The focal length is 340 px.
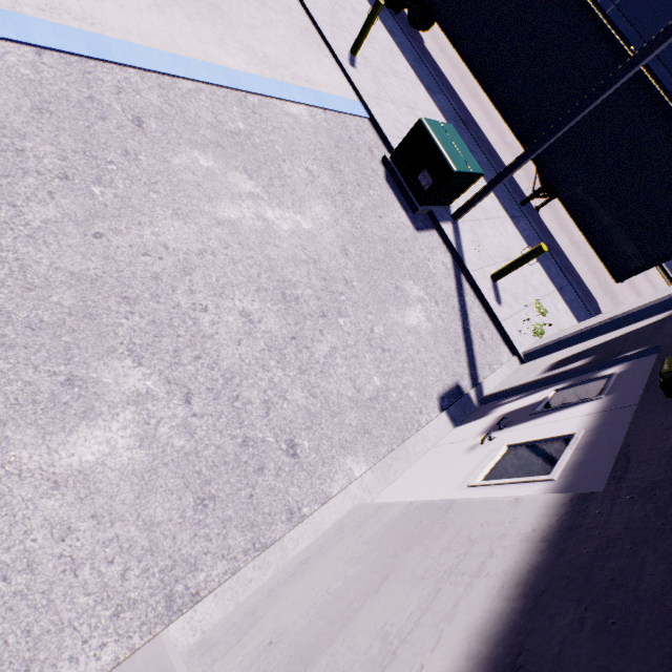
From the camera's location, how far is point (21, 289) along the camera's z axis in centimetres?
304

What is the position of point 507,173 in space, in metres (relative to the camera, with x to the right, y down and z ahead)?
(3.46, -3.27, 6.78)

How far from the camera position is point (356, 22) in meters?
9.84

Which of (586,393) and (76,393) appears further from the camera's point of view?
(586,393)

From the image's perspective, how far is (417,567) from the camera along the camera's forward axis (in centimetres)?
212

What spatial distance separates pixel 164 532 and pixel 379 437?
259 centimetres

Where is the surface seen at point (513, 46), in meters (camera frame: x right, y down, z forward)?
(5.12, -8.32, 9.66)

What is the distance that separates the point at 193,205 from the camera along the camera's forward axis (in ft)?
14.4

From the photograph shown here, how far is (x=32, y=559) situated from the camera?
95.0 inches

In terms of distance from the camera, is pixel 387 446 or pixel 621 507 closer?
pixel 621 507

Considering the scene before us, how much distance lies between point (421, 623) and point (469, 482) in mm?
1601

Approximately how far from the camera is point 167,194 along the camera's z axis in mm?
4246

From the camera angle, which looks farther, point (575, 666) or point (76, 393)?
point (76, 393)

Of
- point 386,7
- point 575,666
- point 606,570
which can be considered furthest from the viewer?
point 386,7

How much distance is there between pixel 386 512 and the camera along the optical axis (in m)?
3.16

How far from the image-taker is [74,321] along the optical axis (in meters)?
3.15

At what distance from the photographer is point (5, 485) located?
2492mm

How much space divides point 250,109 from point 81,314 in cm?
464

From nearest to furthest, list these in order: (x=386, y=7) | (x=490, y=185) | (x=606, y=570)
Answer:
(x=606, y=570) → (x=490, y=185) → (x=386, y=7)

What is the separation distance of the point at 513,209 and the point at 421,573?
434 inches

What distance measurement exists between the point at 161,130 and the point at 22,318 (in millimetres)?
3160

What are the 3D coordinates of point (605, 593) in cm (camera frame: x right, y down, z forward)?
(107, 103, 134)

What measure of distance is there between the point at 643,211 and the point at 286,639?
11671 millimetres
